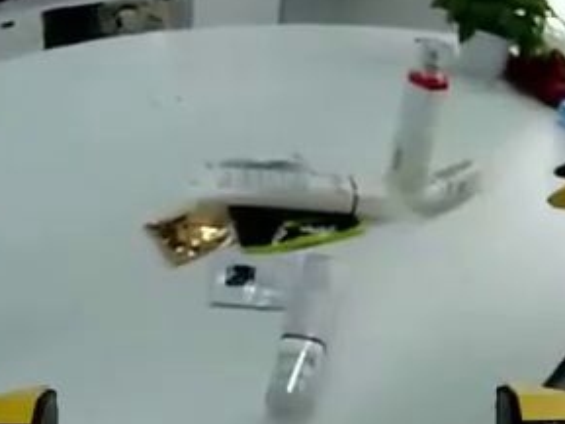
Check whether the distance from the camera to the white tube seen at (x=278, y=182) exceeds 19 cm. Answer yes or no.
Yes.
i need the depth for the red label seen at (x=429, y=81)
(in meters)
Roughly 0.388 m.
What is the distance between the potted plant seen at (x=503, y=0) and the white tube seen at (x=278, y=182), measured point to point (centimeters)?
Roughly 91.6 cm.
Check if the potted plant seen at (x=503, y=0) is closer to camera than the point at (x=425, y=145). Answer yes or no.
No.
